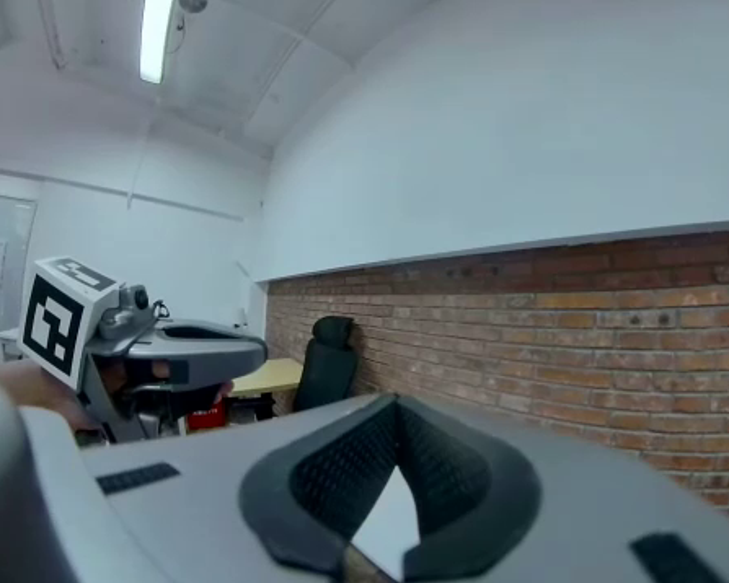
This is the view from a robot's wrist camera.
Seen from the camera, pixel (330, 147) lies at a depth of 62.4 inches.
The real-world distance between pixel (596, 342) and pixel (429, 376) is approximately 25.8 inches.
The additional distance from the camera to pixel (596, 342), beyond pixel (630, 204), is 6.0 inches.
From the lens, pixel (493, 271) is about 31.9 inches away.
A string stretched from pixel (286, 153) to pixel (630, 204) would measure 108.8 inches.
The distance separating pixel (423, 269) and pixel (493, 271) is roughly 13.1 inches.
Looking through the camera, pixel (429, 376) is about 39.5 inches away.
